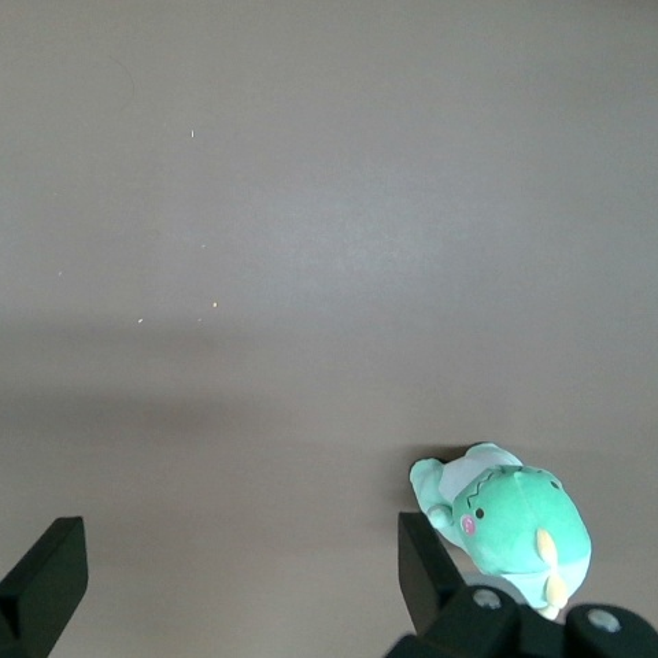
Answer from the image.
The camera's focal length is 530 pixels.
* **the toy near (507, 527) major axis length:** 15.5 cm
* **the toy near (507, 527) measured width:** 9.6 cm
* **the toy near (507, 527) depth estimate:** 41.6 cm
